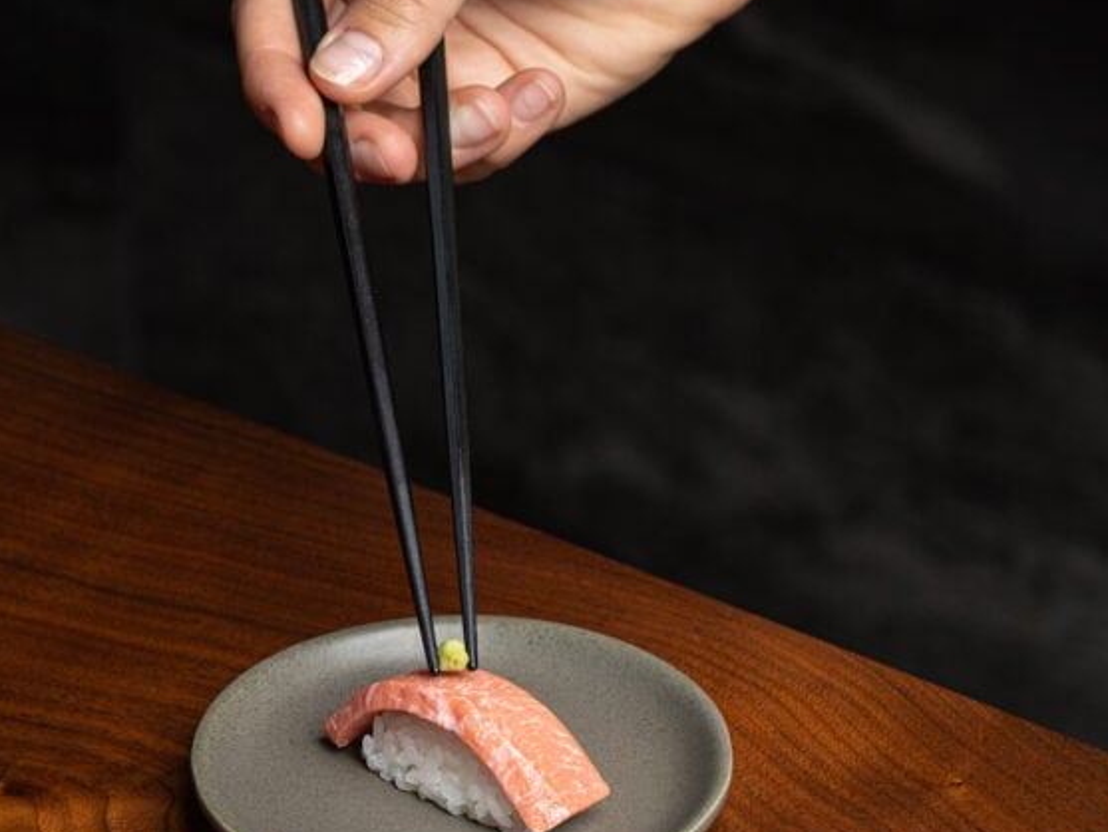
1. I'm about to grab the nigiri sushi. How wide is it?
35 mm
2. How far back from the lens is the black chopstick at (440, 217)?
1015 mm
